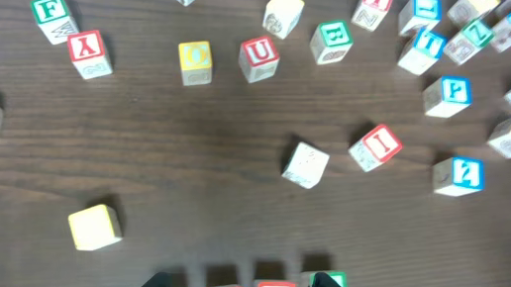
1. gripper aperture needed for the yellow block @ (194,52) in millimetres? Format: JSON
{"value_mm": 29}
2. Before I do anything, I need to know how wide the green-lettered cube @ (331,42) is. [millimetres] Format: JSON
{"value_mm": 42}
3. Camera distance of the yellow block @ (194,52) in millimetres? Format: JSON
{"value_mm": 305}
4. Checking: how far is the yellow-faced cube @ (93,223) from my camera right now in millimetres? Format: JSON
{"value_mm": 263}
